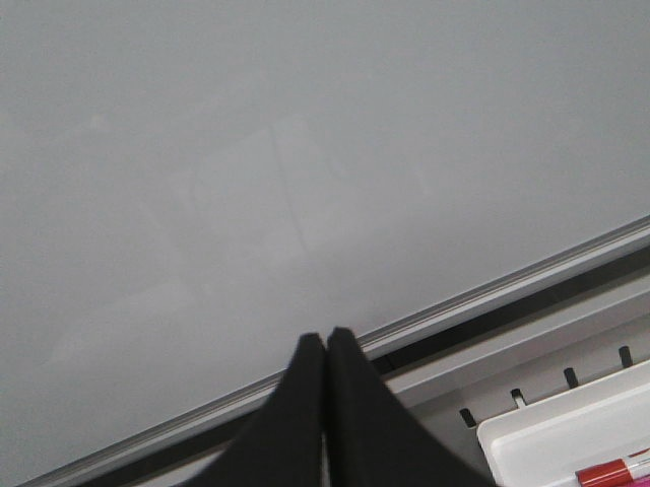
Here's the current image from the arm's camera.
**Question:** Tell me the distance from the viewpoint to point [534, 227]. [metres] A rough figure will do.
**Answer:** ~0.30 metres.

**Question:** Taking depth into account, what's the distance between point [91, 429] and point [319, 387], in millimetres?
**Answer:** ~331 millimetres.

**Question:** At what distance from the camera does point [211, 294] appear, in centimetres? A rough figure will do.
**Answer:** ~30 centimetres.

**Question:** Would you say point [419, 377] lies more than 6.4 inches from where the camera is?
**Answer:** Yes.

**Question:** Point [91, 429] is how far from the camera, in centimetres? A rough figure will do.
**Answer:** ~35 centimetres.

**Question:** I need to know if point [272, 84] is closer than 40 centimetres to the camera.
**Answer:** Yes.

